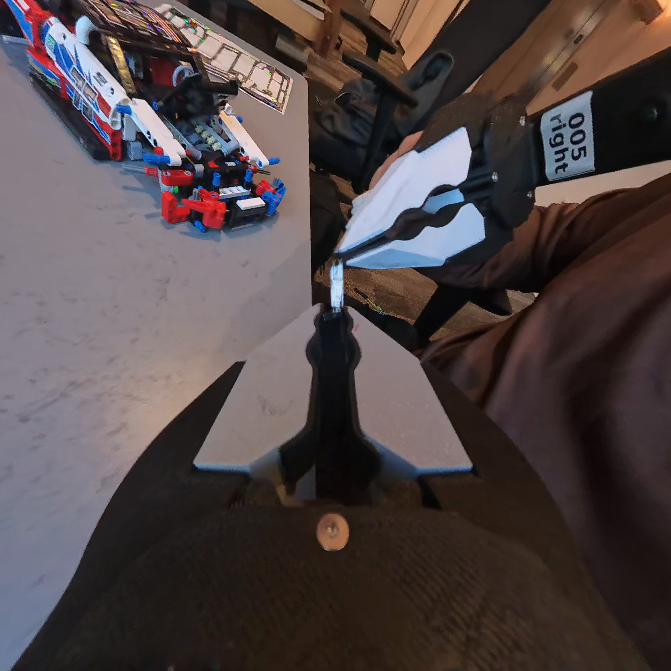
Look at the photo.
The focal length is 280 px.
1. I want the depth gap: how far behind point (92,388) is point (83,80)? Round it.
0.06m.
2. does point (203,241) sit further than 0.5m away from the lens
No.
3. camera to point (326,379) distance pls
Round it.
0.22m.
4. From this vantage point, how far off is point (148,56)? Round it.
0.24m.
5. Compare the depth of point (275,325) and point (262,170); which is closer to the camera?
Point (275,325).
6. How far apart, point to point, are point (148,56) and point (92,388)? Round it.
0.29m.
